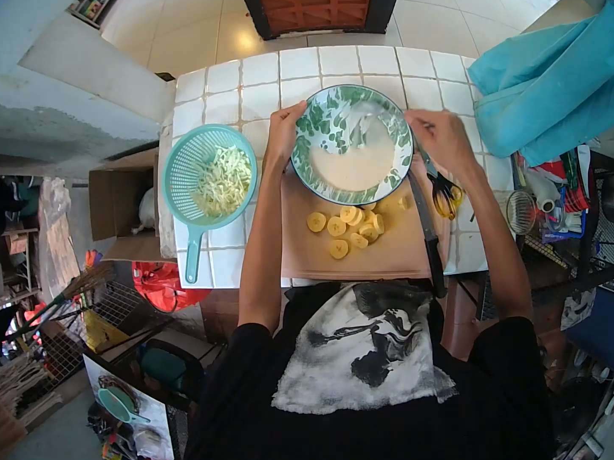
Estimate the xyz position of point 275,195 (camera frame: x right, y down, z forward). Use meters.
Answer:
(-0.051, -0.056, 0.417)

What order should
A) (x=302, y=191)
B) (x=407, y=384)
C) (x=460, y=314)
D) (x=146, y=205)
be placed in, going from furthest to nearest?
(x=460, y=314) > (x=146, y=205) > (x=302, y=191) > (x=407, y=384)

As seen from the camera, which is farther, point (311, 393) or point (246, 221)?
point (246, 221)

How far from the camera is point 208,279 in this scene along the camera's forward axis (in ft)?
1.65

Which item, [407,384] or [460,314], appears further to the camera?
[460,314]

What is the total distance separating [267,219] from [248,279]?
9.6 centimetres

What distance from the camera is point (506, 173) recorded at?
43.0 cm

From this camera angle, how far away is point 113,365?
0.90 metres

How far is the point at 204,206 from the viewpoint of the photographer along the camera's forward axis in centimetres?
46.9

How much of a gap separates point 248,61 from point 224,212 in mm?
331

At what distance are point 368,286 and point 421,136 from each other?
24.7cm

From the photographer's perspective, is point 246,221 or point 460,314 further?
point 460,314

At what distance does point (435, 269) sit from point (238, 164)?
16.47 inches

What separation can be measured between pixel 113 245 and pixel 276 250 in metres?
0.63

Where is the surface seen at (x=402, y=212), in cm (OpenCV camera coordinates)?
(17.4, -3.3, 45.7)

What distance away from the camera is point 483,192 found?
0.30 metres

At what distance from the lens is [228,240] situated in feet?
1.62

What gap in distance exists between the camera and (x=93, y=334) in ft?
4.08

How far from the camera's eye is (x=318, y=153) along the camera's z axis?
45.2 cm

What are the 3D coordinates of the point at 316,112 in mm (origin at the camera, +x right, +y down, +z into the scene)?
(15, -209, 431)

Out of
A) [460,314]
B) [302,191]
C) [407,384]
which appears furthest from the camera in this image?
[460,314]

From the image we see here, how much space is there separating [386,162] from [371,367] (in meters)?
0.34

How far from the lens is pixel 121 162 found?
2.235 feet
